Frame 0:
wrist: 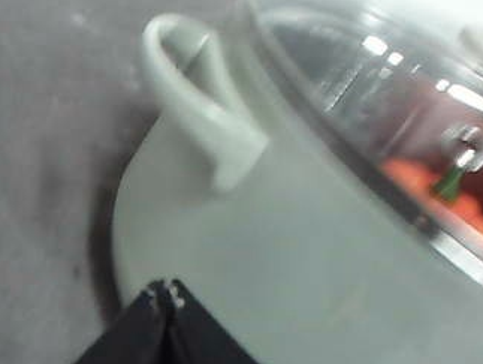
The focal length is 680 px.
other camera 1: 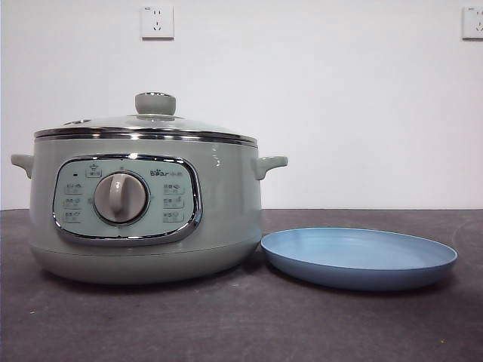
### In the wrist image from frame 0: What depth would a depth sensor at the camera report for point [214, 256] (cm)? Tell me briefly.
24.5 cm or so.

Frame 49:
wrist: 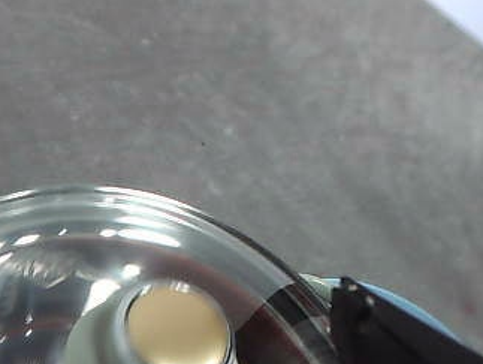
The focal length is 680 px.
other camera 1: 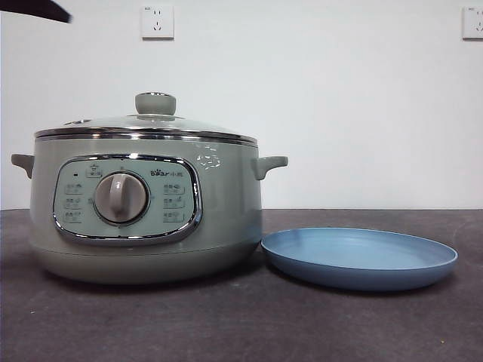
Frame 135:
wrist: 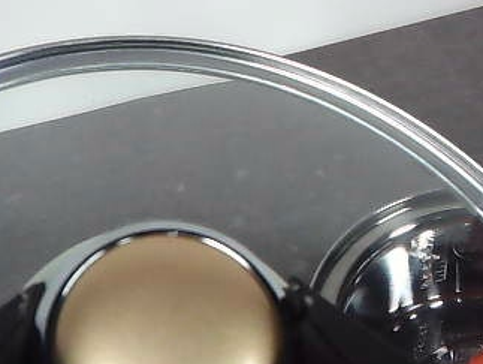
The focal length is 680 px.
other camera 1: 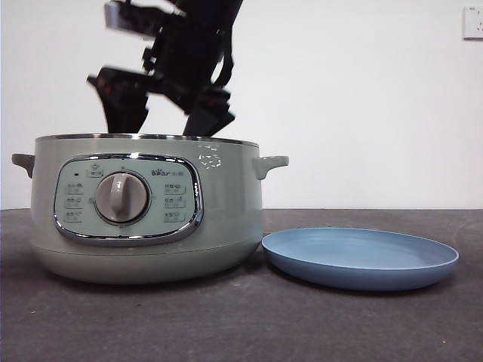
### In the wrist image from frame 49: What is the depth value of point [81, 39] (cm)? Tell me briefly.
Estimated at 68.7 cm.

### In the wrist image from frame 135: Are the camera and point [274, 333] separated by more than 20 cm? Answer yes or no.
No

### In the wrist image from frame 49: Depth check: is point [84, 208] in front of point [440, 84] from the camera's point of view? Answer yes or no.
Yes

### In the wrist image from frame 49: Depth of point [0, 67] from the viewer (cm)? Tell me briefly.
Maybe 60.7 cm.

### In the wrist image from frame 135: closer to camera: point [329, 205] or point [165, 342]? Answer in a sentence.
Point [165, 342] is in front.

